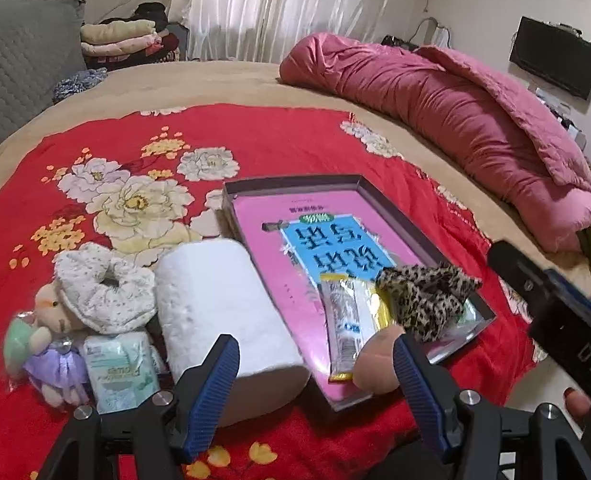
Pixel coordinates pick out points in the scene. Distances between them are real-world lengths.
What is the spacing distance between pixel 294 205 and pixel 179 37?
254.5 centimetres

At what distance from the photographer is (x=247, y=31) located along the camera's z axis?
7.352 feet

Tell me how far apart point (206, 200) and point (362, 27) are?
128.44 inches

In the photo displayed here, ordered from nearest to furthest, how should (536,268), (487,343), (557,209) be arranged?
(536,268) < (487,343) < (557,209)

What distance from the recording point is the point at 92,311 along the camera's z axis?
0.587ft

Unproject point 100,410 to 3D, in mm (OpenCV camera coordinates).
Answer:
(-139, 113, 144)

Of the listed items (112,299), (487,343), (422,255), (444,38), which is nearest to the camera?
(112,299)

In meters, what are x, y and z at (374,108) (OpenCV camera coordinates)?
(0.282, -0.494, 0.983)

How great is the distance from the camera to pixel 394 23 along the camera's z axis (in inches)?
101.04

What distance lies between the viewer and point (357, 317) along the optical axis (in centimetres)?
25.8

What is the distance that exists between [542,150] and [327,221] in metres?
0.534

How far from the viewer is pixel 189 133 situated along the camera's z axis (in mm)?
561

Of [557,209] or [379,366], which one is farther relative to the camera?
[557,209]

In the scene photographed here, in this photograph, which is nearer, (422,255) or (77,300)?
(77,300)

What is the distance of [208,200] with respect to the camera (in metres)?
0.396

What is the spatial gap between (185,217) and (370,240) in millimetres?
244

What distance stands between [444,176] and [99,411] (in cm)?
75.8

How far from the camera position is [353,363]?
222 millimetres

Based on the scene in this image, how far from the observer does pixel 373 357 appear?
19.2cm

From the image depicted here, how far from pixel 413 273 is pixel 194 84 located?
105.7 centimetres

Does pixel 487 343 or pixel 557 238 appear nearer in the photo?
pixel 487 343

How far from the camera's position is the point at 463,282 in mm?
256

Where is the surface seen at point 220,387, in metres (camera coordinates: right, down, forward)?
(-0.027, 0.051, 0.091)
